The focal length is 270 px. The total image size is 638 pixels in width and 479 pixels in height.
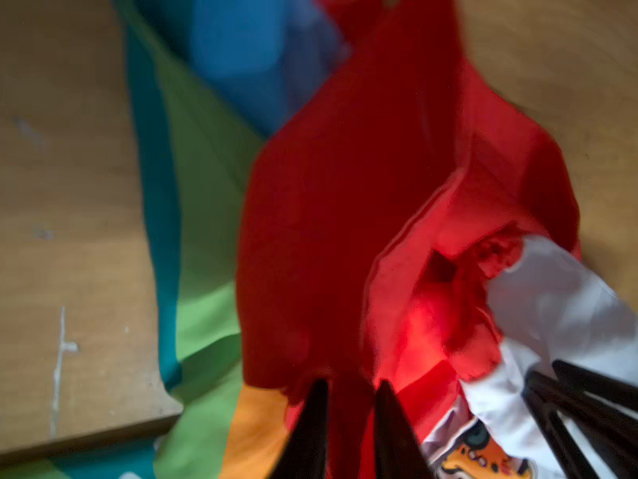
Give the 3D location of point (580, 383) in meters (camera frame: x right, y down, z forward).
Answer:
(0.122, 0.063, 0.110)

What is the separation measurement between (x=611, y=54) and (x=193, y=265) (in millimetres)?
313

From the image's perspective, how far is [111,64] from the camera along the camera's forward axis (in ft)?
0.366

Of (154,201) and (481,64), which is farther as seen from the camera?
(481,64)

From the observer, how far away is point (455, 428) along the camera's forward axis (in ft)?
0.536

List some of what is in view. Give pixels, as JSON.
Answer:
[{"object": "orange hood", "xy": [328, 206]}]

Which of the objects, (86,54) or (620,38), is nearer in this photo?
(86,54)

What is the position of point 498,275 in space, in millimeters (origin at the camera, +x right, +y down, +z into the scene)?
(100, 19, 138)

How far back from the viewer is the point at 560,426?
0.106 metres

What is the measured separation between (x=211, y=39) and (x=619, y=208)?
0.344 meters

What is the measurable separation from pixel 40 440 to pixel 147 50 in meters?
0.163

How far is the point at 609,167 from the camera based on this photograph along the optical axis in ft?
0.670

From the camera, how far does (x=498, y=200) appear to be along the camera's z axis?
0.135 meters

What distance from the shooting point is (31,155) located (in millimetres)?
112

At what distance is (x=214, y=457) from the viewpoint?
0.400 ft

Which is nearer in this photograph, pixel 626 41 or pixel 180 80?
pixel 180 80

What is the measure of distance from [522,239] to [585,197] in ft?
0.437

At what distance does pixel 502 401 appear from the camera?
0.120m
